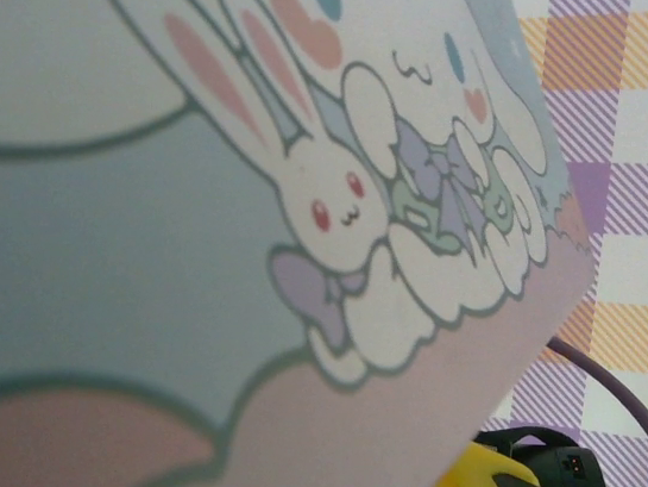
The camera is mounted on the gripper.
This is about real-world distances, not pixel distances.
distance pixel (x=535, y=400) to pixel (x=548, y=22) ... 49.4 centimeters
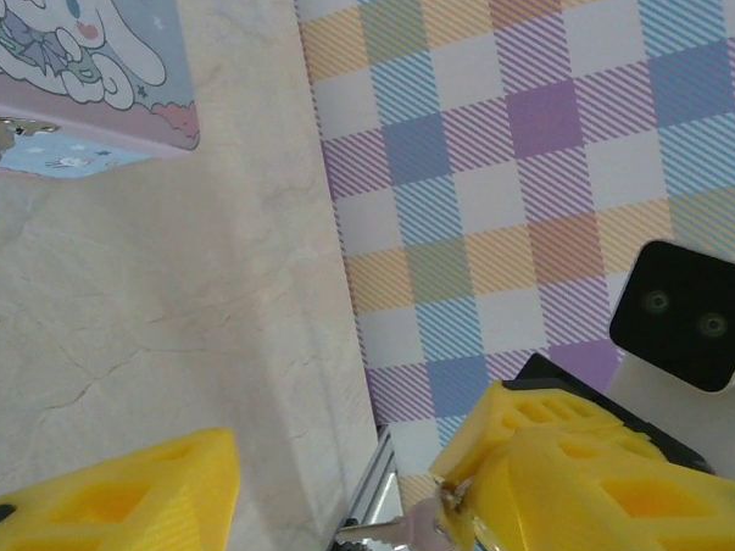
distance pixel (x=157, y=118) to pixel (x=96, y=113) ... 3.6 centimeters
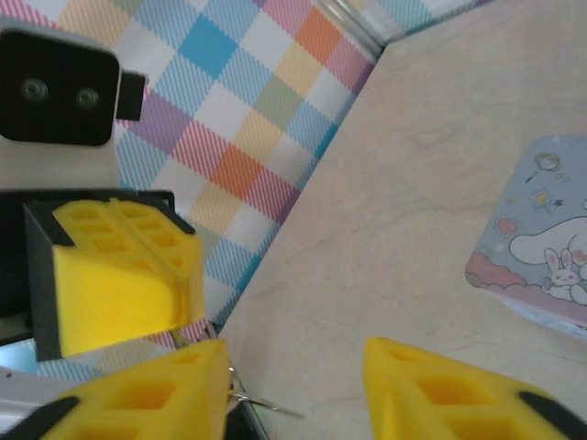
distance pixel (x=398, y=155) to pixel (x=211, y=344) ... 50.4 centimeters
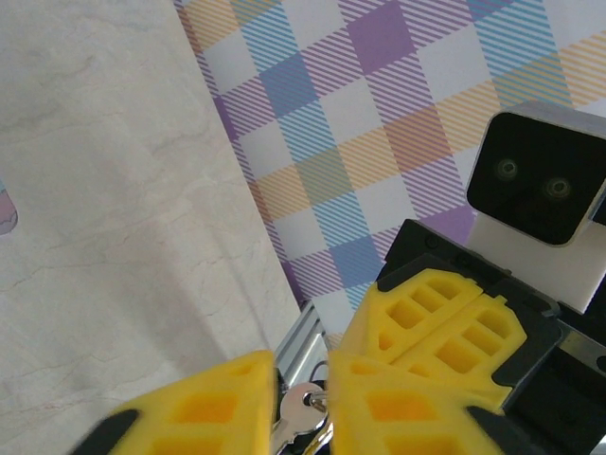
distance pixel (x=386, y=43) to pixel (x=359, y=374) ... 64.1 centimeters
